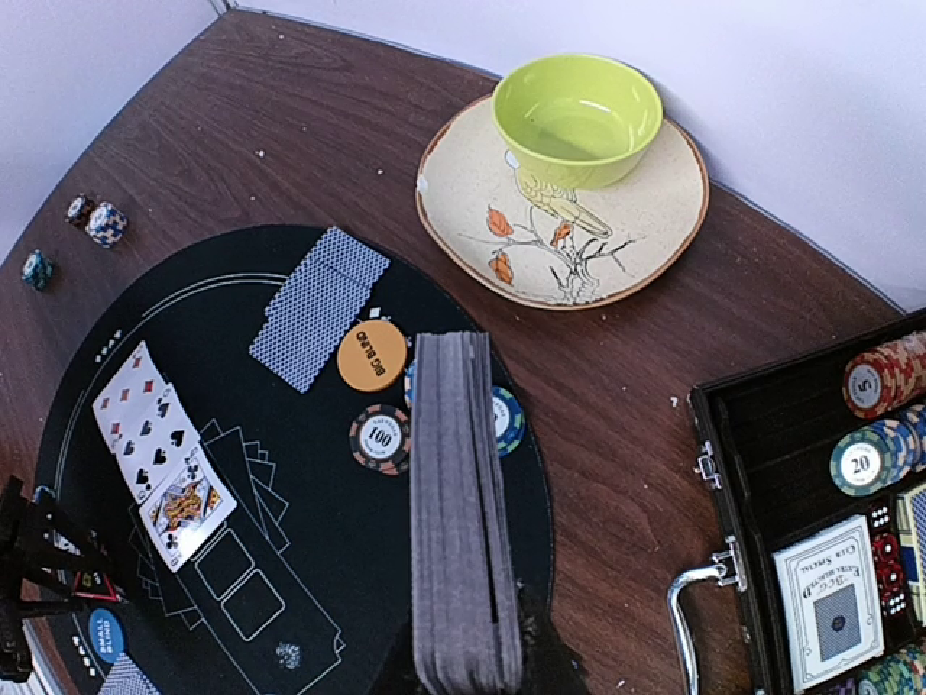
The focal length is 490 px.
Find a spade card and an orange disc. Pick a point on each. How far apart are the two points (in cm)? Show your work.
Spade card: pixel (191, 503), depth ~ 30.3 cm
Orange disc: pixel (374, 351), depth ~ 31.8 cm
Gap across the image ~ 17.7 cm
Depth gap = 31.8 - 30.3 = 1.5 cm
Total distance = sqrt(gap across the image**2 + depth gap**2) = sqrt(17.7**2 + 1.5**2) = 17.8 cm
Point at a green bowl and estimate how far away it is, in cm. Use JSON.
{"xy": [576, 116], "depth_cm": 33.0}
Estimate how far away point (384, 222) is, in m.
0.360
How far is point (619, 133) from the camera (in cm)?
31.9
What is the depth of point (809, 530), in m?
0.217
